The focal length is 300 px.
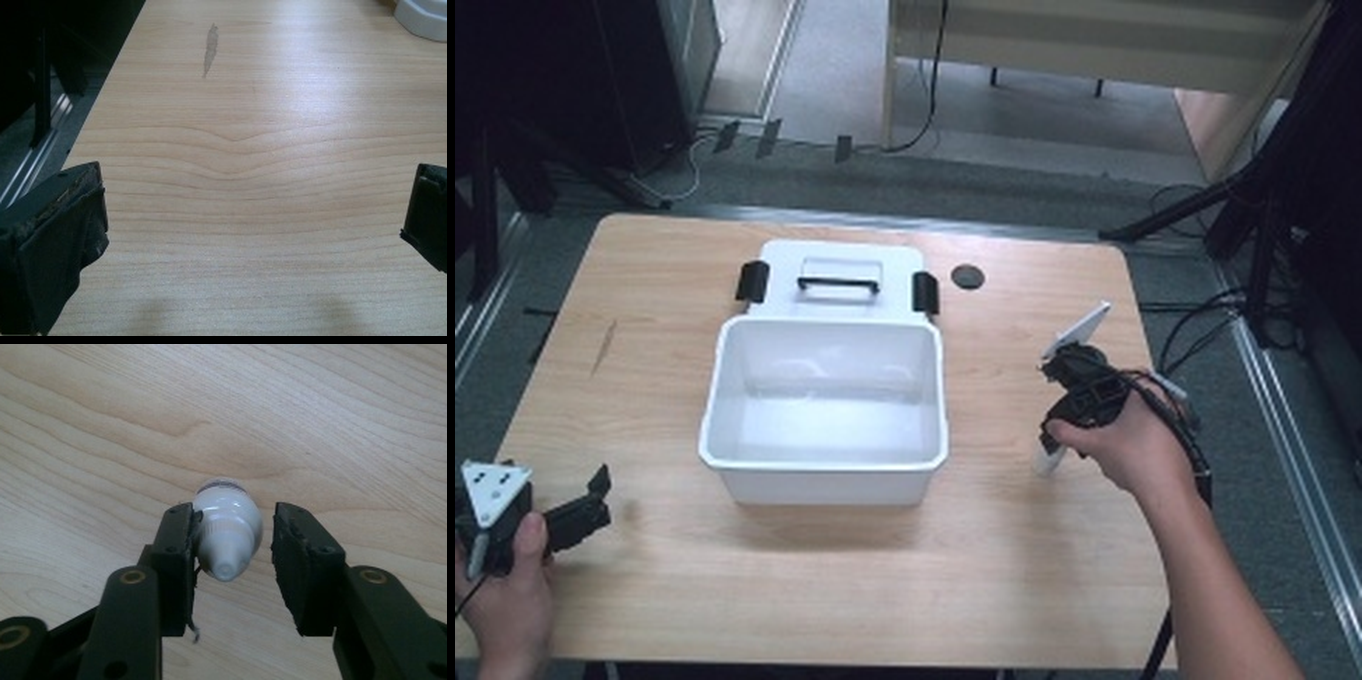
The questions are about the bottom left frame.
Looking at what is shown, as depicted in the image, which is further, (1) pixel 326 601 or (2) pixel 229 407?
(2) pixel 229 407

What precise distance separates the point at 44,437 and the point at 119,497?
0.05 metres

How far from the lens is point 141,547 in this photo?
0.17 metres

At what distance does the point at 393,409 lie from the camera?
0.15 metres

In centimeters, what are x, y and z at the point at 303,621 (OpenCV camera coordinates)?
(2.1, 2.9, 8.0)

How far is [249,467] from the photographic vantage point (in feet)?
0.51

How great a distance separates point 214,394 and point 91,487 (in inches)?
3.12

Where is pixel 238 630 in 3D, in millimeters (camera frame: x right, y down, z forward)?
(8, 69, 177)

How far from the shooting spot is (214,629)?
17.7 cm

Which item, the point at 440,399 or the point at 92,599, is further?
the point at 92,599

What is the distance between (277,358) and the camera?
0.14m

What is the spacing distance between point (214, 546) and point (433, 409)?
0.445ft

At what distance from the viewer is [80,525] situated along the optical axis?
0.16 meters

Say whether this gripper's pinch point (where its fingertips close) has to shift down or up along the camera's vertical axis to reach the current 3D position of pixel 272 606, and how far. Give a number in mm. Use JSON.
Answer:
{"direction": "down", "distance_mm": 47}

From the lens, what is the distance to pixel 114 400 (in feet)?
0.48

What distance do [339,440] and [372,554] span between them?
0.07 metres

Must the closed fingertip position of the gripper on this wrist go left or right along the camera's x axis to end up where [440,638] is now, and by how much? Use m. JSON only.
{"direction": "right", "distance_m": 0.034}

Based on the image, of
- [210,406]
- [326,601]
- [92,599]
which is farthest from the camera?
[92,599]

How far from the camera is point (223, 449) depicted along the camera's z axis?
0.15m

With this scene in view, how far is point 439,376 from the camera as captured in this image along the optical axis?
14.8cm

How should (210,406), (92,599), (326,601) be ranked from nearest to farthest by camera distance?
(326,601)
(210,406)
(92,599)

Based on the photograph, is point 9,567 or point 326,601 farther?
point 9,567

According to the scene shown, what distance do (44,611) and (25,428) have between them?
0.10 metres

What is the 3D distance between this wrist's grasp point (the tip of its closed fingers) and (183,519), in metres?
0.03

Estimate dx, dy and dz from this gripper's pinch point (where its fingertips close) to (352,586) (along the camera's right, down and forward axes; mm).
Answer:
(25, 10, -43)

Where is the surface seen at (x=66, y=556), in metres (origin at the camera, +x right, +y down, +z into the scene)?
(-0.088, 0.025, 0.165)

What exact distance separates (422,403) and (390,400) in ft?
0.05
